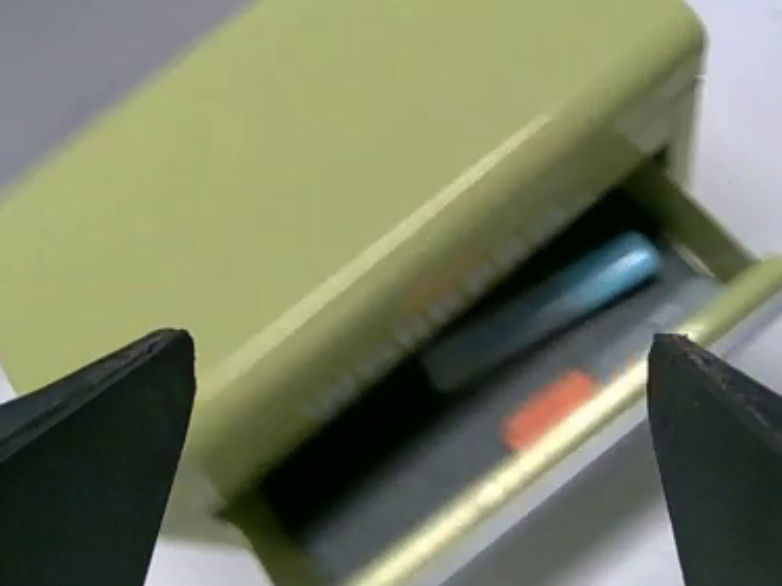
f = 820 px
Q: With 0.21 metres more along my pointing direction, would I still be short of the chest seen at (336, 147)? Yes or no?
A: No.
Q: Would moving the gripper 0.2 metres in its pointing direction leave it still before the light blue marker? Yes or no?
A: No.
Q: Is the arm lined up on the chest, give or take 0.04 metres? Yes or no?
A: No.
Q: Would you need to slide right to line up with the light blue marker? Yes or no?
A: Yes.
